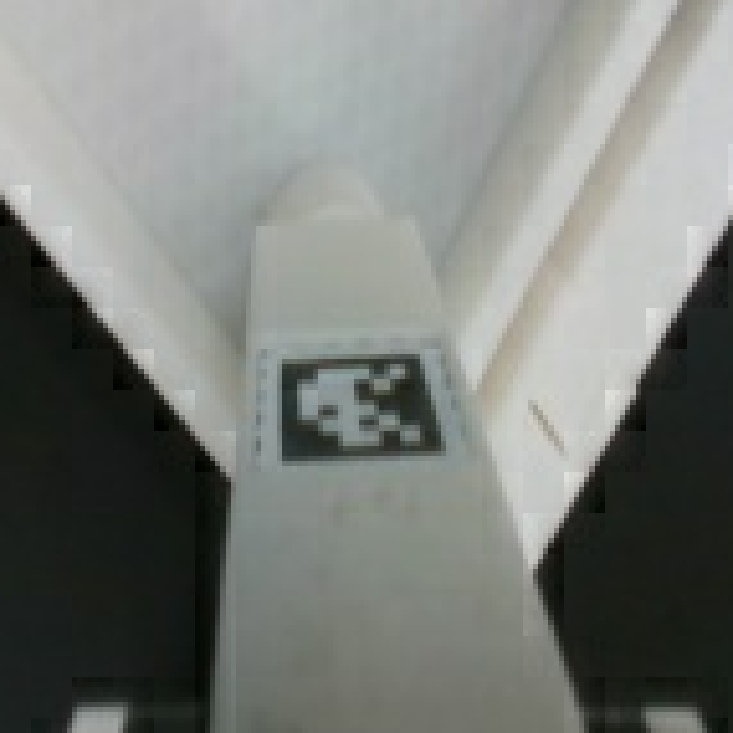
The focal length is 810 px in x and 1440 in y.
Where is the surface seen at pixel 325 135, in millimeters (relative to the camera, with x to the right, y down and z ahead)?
(-9, -29, 178)

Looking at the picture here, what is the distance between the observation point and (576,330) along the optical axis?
0.170 metres

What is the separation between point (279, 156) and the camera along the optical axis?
177mm

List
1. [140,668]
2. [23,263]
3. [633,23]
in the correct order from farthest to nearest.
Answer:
[140,668] > [23,263] > [633,23]

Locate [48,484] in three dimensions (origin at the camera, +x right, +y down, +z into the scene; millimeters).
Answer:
(-74, 15, 186)

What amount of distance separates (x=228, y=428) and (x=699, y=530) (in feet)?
0.410

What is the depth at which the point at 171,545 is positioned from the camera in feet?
0.633

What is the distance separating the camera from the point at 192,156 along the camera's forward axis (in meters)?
0.174

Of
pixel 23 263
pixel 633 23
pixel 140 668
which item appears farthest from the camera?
pixel 140 668

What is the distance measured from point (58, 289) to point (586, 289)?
114 mm

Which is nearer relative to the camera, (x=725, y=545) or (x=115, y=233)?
(x=115, y=233)

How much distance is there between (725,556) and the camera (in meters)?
0.215

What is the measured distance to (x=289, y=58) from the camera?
17.3cm

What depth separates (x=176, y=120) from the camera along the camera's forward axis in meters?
0.172

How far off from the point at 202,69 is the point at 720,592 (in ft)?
0.496

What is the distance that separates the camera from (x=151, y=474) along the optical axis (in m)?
0.189

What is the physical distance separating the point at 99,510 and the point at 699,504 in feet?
0.488

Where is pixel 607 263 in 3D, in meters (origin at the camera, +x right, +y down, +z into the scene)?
(0.049, -0.012, 0.169)

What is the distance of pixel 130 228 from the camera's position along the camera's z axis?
0.169 m

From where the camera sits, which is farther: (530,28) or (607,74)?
(530,28)

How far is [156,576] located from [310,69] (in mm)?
78

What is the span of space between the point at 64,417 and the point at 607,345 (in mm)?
120
